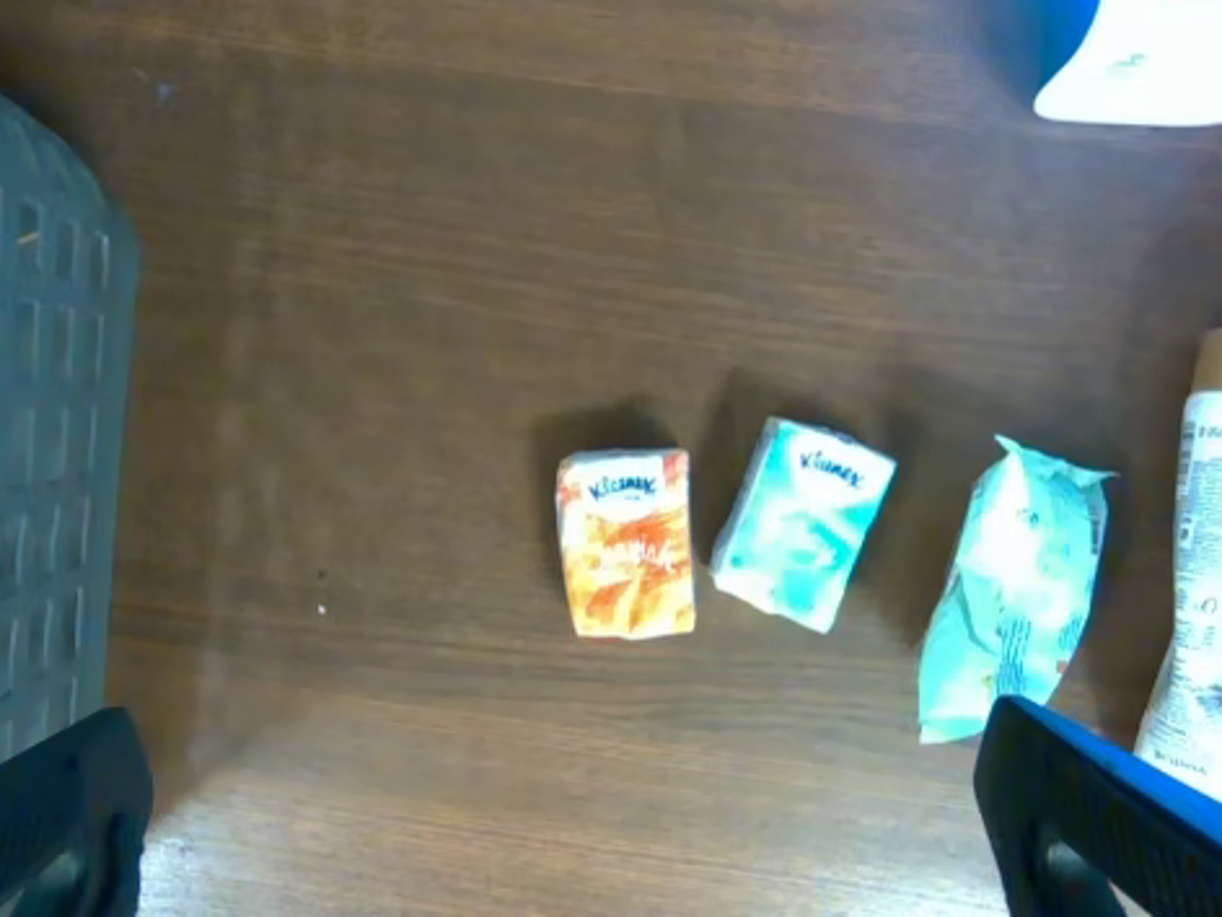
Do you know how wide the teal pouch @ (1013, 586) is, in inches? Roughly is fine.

2

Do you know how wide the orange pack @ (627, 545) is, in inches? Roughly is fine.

2

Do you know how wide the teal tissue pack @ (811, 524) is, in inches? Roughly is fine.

2

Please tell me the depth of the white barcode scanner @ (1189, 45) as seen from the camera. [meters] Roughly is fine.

0.30

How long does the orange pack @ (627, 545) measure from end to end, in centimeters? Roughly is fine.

8

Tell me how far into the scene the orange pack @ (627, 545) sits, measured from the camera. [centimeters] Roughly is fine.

35

